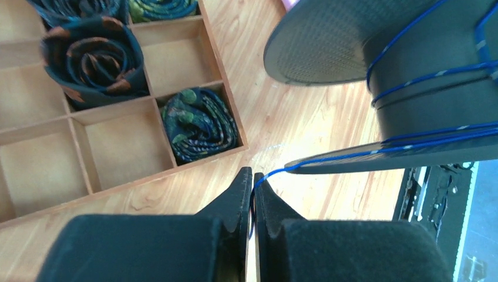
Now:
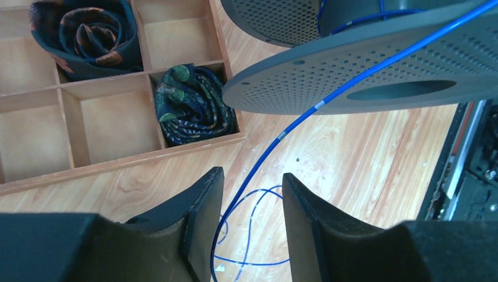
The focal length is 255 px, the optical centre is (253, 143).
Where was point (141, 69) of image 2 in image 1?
[147, 93]
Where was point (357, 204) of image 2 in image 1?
[346, 198]
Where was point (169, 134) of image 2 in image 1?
[179, 153]
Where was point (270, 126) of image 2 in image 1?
[265, 136]
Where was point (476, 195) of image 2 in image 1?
[441, 181]
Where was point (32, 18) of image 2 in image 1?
[43, 54]
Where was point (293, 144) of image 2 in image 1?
[287, 150]
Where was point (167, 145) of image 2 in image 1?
[177, 164]
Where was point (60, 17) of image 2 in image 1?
[65, 49]
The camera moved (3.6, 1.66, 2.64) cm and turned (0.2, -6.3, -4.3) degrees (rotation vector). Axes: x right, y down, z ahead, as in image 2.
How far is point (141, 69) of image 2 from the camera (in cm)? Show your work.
Same point in image 1: (147, 93)
Lens distortion: small
Without the rotation = (147, 93) rotated by (-0.2, 6.3, 4.3) degrees = (182, 89)
Shift in x = 182 - 141 = 41 px
Pixels from centre = 182 - 253 = -71 px
Depth = (focal length * move right - pixels from centre * move ahead) / shift = (255 * 3.6 - (-71) * 2.64) / 41 = (918 - (-187.44)) / 41 = 1105.44 / 41 = 27.0 cm
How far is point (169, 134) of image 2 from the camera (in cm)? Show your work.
Same point in image 1: (179, 153)
Lens distortion: small
Without the rotation = (179, 153) rotated by (-0.2, 6.3, 4.3) degrees = (208, 149)
Shift in x = 208 - 169 = 39 px
Pixels from centre = 208 - 253 = -45 px
Depth = (focal length * move right - pixels from centre * move ahead) / shift = (255 * 3.6 - (-45) * 2.64) / 39 = (918 - (-118.8)) / 39 = 1036.8 / 39 = 26.6 cm
